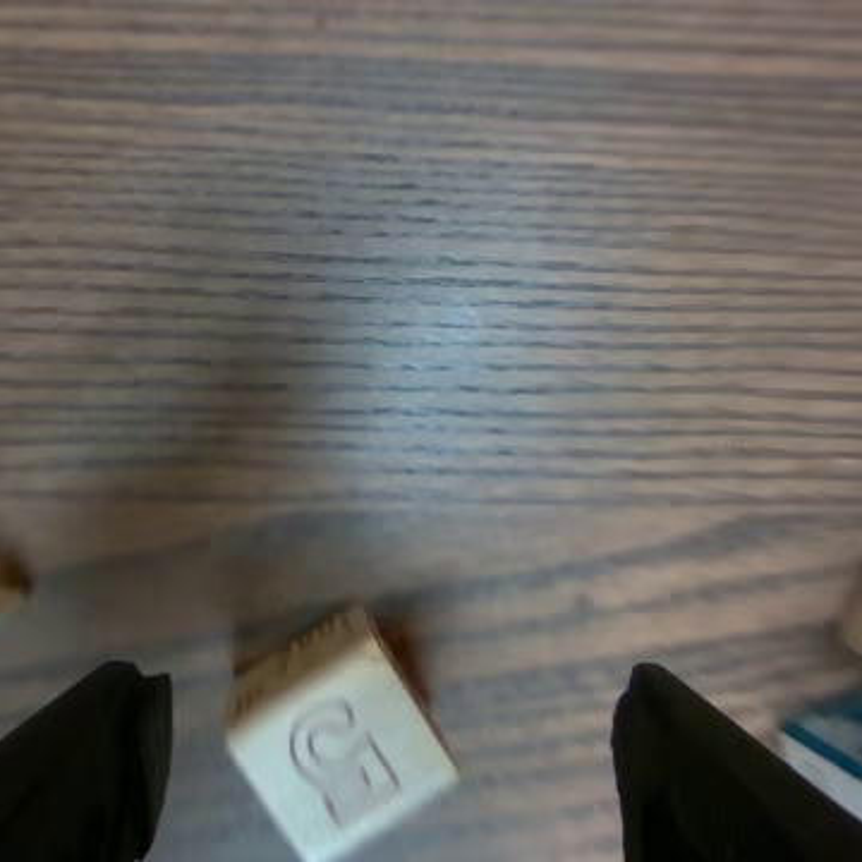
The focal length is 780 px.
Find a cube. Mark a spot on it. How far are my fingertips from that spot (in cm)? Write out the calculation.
Where the fingertips would meet: pixel (358, 708), depth: about 9.5 cm
Cube: pixel (334, 743), depth: about 12.9 cm
Ahead = object depth - fingertip depth = 12.9 - 9.5 = 3.4 cm
Right of the fingertips: about -0.4 cm
Down from the fingertips: about 1.8 cm
Straight-line distance = sqrt(ahead^2 + right^2 + down^2) = sqrt(3.4^2 + (-0.4)^2 + 1.8^2) = 3.9 cm
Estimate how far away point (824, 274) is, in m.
0.167
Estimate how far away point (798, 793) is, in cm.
6.4
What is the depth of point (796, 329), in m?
0.167
